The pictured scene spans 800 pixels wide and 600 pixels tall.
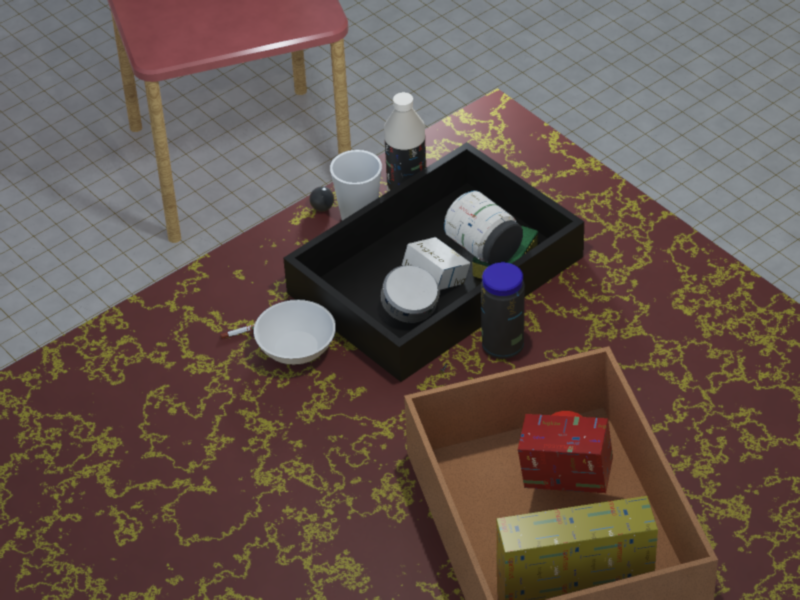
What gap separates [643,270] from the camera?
336.3cm

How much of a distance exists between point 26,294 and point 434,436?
165.0 cm

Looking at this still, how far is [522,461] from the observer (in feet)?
9.709

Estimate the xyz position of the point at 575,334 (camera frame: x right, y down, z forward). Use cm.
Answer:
(26.1, 5.1, 327.1)

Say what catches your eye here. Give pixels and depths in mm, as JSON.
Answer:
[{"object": "bowl", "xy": [294, 331], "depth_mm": 3291}, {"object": "box", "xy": [438, 262], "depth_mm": 3310}]

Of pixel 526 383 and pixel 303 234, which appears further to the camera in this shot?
pixel 303 234

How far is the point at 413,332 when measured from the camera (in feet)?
10.439

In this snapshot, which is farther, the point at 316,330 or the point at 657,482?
the point at 316,330

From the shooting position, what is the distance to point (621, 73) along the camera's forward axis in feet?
16.256

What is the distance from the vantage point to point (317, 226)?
3.461 m

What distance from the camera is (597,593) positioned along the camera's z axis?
2.784 m

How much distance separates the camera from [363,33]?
5.093 meters

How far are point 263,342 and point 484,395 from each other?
14.84 inches

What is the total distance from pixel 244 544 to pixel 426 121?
2008mm

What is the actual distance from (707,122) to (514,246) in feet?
5.309

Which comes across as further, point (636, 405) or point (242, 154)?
point (242, 154)

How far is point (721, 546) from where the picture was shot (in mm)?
2977

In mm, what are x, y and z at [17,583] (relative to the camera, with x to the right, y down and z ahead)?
(-518, 384, 2976)
